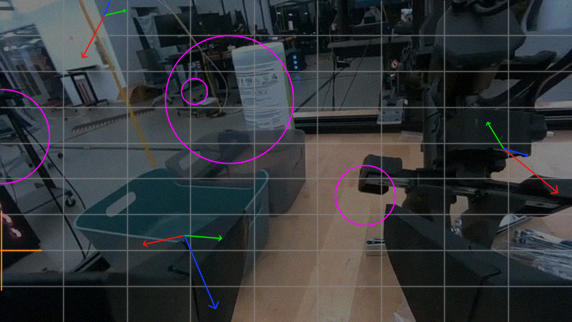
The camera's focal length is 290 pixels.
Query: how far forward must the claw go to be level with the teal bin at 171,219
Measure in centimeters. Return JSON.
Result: {"answer_cm": 27.7}
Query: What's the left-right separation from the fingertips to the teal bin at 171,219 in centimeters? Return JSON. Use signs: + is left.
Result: {"left_cm": 18.5}
